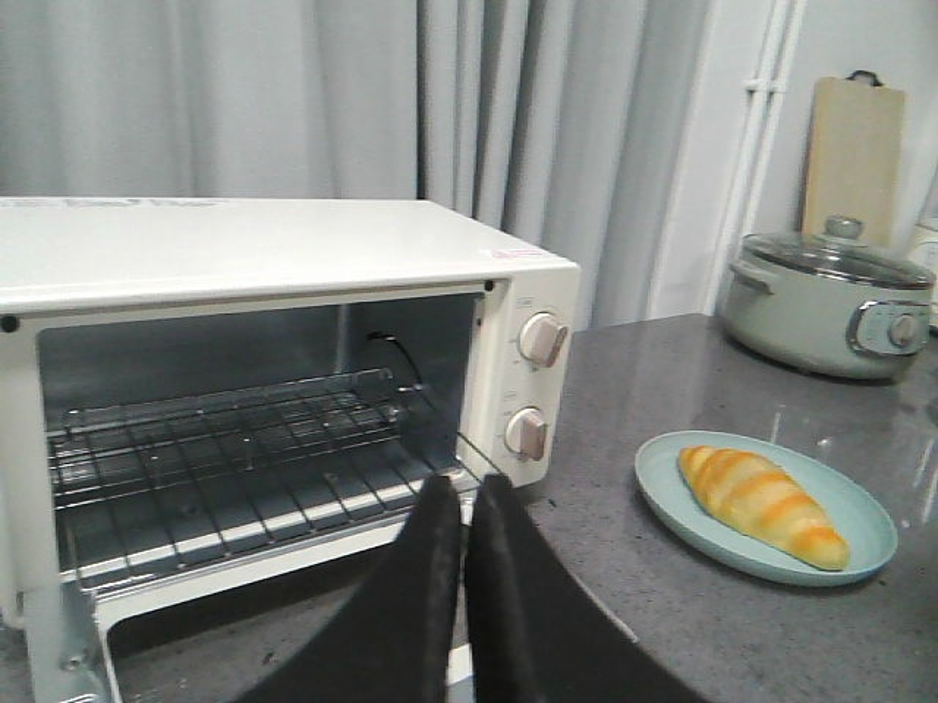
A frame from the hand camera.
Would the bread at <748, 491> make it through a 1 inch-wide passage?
no

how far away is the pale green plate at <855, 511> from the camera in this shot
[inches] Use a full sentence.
The pale green plate at <855, 511> is at a depth of 24.1 inches.

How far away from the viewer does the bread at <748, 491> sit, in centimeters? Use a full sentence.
The bread at <748, 491> lies at roughly 57.3 centimeters from the camera.

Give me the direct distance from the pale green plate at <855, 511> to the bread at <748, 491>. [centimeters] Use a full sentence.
The segment joining the pale green plate at <855, 511> and the bread at <748, 491> has a length of 11.5 centimeters.

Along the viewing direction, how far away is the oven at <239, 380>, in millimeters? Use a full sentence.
The distance between the lens and the oven at <239, 380> is 621 millimeters.

